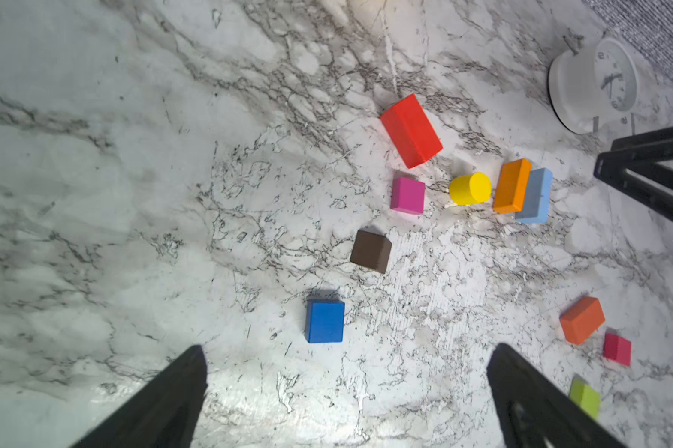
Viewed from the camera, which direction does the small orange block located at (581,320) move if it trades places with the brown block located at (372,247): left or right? Left.
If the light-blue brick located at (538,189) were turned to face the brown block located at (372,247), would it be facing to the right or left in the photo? Left.
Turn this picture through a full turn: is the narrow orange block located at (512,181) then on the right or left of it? Right.
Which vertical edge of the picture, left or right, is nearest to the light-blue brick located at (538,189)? Right.
